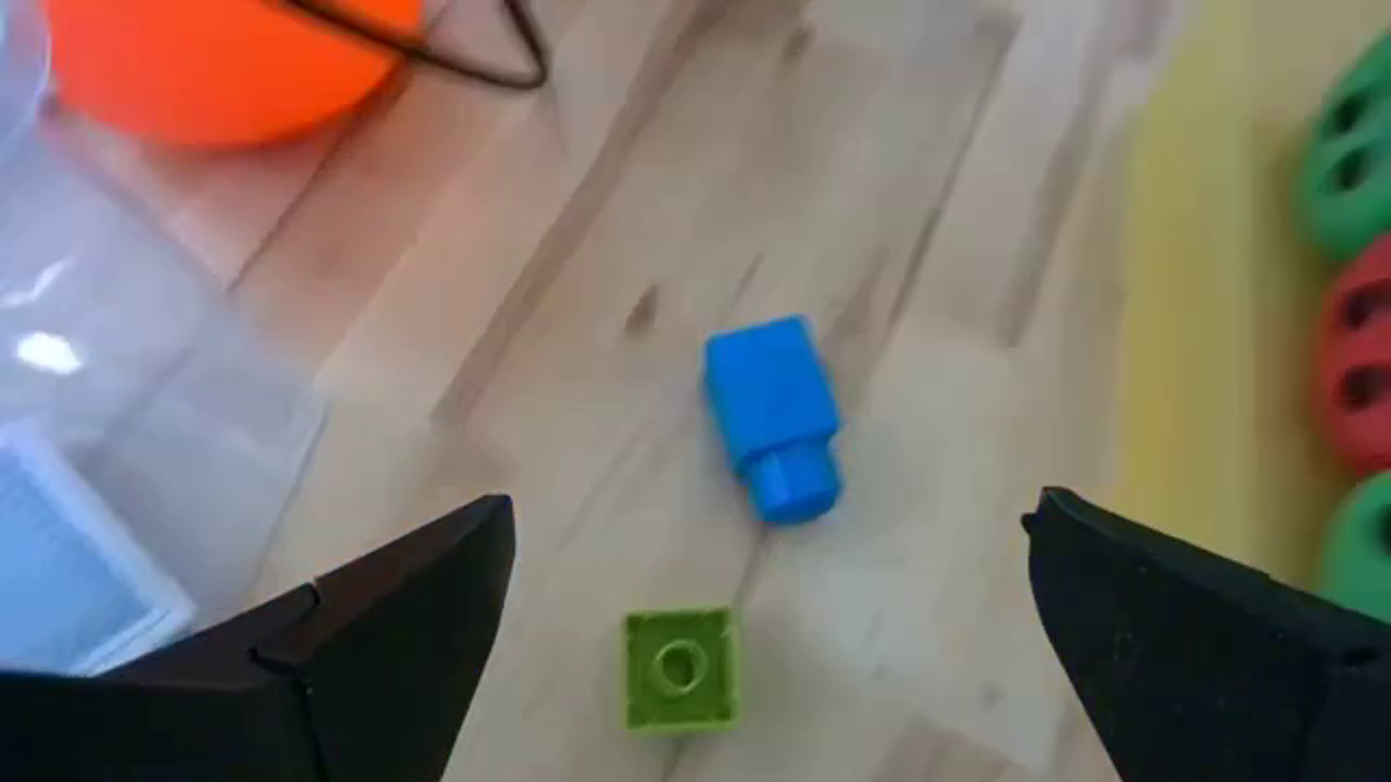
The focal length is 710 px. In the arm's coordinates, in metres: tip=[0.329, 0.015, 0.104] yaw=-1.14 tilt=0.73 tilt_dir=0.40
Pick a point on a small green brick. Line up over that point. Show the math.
Small green brick: pixel (681, 667)
Where the gripper would land: (725, 600)
Gap right in the image ≈ -0.014 m
Gap up in the image ≈ -0.020 m
Image right, in the arm's axes = (cos(yaw), sin(yaw)) = (cos(-1.14), sin(-1.14)) = (0.418, -0.909)
Image up, in the arm's axes = (-sin(yaw), cos(yaw)) = (0.909, 0.418)
Move = gap right × image right + gap up × image up = -0.014 × (0.418, -0.909) + (-0.020) × (0.909, 0.418) = (-0.024, 0.004) m
New position = tip + move = (0.329, 0.015) + (-0.024, 0.004) = (0.305, 0.019) m
Length of the move = √((-0.024)² + 0.004²) = 0.024 m
Already lined up (within 0.02 m)? 0.024 ≥ 0.02, so no
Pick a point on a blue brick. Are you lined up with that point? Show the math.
Blue brick: pixel (772, 420)
Where the gripper would land: (725, 600)
Gap right in the image ≈ 0.013 m
Gap up in the image ≈ 0.048 m
Image right, in the arm's axes = (cos(yaw), sin(yaw)) = (cos(-1.14), sin(-1.14)) = (0.418, -0.909)
Image up, in the arm's axes = (-sin(yaw), cos(yaw)) = (0.909, 0.418)
Move = gap right × image right + gap up × image up = 0.013 × (0.418, -0.909) + 0.048 × (0.909, 0.418) = (0.049, 0.008) m
New position = tip + move = (0.329, 0.015) + (0.049, 0.008) = (0.378, 0.023) m
Length of the move = √(0.049² + 0.008²) = 0.050 m
Lined up (within 0.02 m)? 0.050 ≥ 0.02, so no
